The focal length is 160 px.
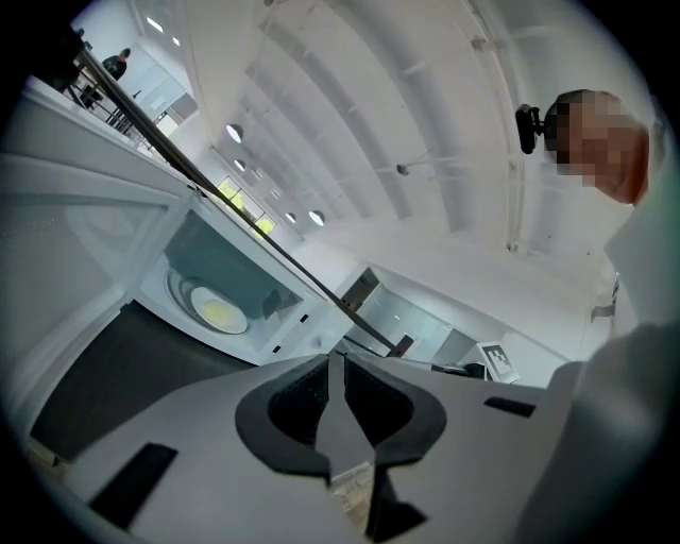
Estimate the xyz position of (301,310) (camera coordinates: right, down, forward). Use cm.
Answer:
(-8.7, 8.0, 36.1)

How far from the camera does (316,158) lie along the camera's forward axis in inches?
160.39

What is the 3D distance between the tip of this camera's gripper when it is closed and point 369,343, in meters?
4.816

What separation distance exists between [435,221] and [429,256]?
85.3 cm

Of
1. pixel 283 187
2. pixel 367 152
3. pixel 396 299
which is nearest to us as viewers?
pixel 367 152

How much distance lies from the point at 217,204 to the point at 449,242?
3748 millimetres

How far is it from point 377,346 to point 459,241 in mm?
3346

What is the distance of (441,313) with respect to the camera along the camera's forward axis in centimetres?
372.9

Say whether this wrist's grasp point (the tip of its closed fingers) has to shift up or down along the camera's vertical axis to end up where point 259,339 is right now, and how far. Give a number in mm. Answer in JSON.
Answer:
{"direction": "down", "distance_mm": 106}

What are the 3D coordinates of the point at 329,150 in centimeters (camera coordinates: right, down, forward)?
(-23.6, -329.5, 357.4)

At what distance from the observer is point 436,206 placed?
9.364 feet

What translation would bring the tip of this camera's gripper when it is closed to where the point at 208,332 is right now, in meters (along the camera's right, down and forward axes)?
(-0.282, 0.065, 0.165)

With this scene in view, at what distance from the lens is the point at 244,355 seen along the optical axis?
328 millimetres

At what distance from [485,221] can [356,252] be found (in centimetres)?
328.1

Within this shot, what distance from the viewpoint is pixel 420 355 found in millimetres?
3696

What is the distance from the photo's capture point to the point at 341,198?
194.24 inches

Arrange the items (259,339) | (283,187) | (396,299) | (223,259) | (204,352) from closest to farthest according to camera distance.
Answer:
(204,352) < (259,339) < (223,259) < (396,299) < (283,187)

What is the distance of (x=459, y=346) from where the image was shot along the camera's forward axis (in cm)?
324.1

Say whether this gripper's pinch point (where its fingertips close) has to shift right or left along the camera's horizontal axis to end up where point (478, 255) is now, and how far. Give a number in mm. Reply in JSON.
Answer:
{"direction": "right", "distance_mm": 2558}

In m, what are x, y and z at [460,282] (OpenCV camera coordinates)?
(2.110, 0.103, 2.406)

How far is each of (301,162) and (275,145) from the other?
1090 mm

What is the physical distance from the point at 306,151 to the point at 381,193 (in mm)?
2594

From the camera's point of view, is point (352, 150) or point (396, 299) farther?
point (396, 299)

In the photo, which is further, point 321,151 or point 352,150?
point 321,151

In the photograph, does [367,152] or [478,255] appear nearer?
[478,255]

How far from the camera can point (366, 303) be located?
522.7 centimetres

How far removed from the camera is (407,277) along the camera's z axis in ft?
10.498
